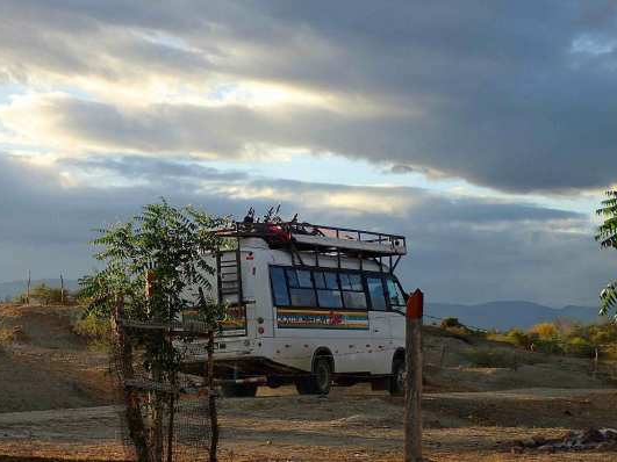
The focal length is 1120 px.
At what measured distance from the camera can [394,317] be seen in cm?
2894

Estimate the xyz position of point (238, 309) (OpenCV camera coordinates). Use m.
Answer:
(-1.51, 1.70, 24.23)

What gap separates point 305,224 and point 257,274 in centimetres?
225

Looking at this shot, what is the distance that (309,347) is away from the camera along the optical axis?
25.7 metres

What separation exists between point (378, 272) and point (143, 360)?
16.6 m

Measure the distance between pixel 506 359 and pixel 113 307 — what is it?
40.8m

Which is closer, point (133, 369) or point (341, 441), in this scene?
point (133, 369)

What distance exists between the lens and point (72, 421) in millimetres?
20208

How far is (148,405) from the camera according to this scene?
1254cm

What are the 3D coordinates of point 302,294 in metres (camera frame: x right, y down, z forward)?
(-0.13, 1.46, 25.67)

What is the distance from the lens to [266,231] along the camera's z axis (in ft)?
81.7

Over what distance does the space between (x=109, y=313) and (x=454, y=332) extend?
162 ft

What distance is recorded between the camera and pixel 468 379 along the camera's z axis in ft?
131

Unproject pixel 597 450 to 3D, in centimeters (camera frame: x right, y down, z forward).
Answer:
(394, 300, 1520)

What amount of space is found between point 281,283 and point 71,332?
812 inches

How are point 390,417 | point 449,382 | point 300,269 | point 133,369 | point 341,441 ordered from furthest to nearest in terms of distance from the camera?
point 449,382, point 300,269, point 390,417, point 341,441, point 133,369

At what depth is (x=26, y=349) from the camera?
35.8 meters

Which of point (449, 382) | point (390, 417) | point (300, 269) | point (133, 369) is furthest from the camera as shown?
point (449, 382)

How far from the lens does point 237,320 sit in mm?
24277

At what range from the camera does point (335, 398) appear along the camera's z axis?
2422 centimetres

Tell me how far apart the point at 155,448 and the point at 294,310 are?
1307cm

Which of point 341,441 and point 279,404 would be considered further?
point 279,404

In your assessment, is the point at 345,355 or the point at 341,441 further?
the point at 345,355
